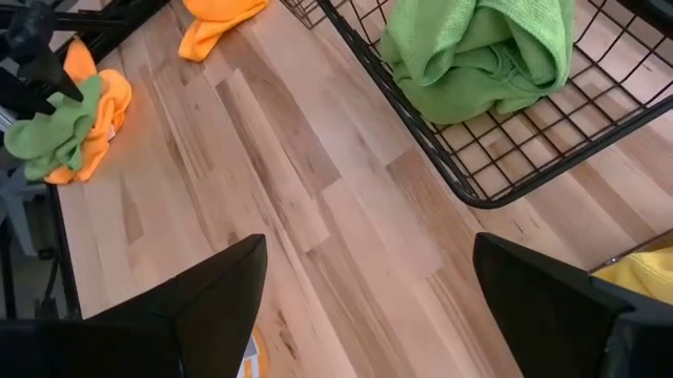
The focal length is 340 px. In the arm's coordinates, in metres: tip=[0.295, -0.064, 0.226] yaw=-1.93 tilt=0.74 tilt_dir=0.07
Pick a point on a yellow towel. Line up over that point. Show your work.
Yellow towel: pixel (641, 273)
Going straight down, the gripper lands at: (443, 280)
Gap right in the picture ≈ 0.141 m
Gap up in the picture ≈ 0.001 m
Picture right, in the arm's axes = (cos(yaw), sin(yaw)) = (cos(-1.93), sin(-1.93)) = (-0.352, -0.936)
Picture up, in the arm's axes = (-sin(yaw), cos(yaw)) = (0.936, -0.352)
Move = gap right × picture right + gap up × picture up = 0.141 × (-0.352, -0.936) + 0.001 × (0.936, -0.352) = (-0.049, -0.132) m
New position = tip + move = (0.295, -0.064) + (-0.049, -0.132) = (0.246, -0.196) m
Length of the move = √((-0.049)² + (-0.132)²) = 0.141 m
Lined up before the move (within 0.02 m)? 0.141 ≥ 0.02, so no
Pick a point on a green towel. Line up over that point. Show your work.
Green towel: pixel (477, 53)
Going straight down, the gripper lands at: (443, 280)
Gap right in the picture ≈ 0.050 m
Gap up in the picture ≈ 0.181 m
Picture right, in the arm's axes = (cos(yaw), sin(yaw)) = (cos(-1.93), sin(-1.93)) = (-0.352, -0.936)
Picture up, in the arm's axes = (-sin(yaw), cos(yaw)) = (0.936, -0.352)
Move = gap right × picture right + gap up × picture up = 0.050 × (-0.352, -0.936) + 0.181 × (0.936, -0.352) = (0.152, -0.111) m
New position = tip + move = (0.295, -0.064) + (0.152, -0.111) = (0.447, -0.175) m
Length of the move = √(0.152² + (-0.111)²) = 0.188 m
Lined up before the move (within 0.02 m)? 0.188 ≥ 0.02, so no
